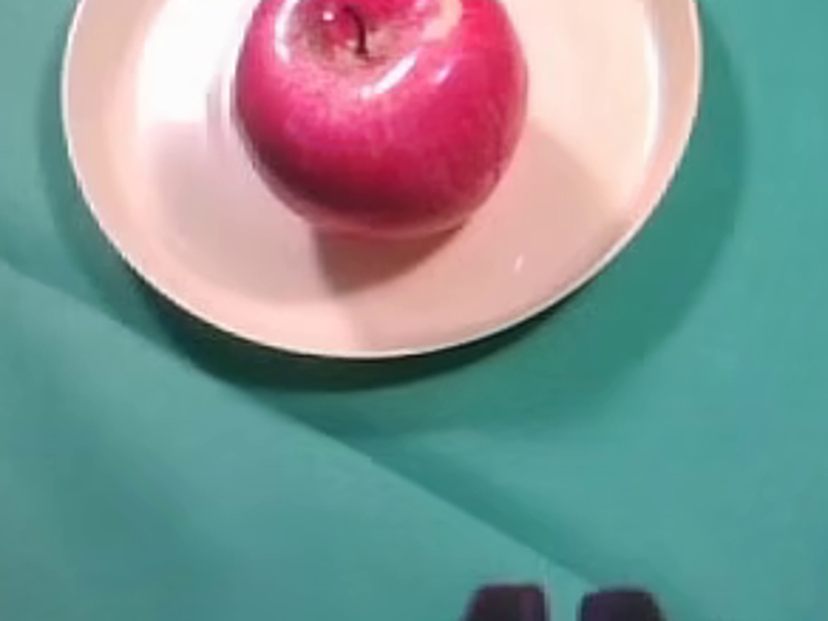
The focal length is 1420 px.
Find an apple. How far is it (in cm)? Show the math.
Pixel: (378, 80)
Edges: (233, 89), (526, 89)
Size in the image = 526 - 233 = 293 px
Actual size ≈ 7.4 cm
Depth = focal length · actual size / size in the image = 1420 · 7.4 / 293 = 35.9 cm
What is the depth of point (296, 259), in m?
0.405
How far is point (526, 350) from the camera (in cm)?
39.7
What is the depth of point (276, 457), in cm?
38.9
